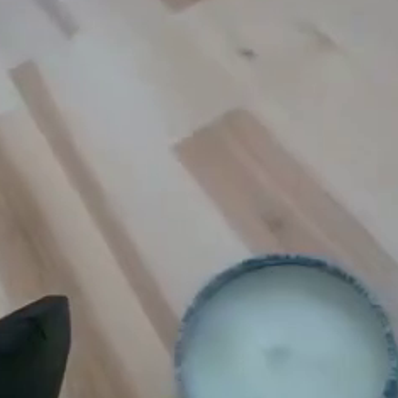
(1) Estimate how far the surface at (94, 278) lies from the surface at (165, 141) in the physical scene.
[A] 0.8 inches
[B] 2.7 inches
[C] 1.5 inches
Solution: [B]
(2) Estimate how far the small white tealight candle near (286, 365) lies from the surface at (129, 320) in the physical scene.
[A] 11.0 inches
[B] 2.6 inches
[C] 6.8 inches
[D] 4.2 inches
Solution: [B]
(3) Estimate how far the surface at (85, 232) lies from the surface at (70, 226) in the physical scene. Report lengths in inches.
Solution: 0.3 inches
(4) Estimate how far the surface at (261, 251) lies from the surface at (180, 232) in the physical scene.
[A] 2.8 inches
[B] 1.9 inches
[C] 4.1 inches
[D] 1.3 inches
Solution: [D]
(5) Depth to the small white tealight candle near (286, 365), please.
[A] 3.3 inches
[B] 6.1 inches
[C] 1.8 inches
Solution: [B]
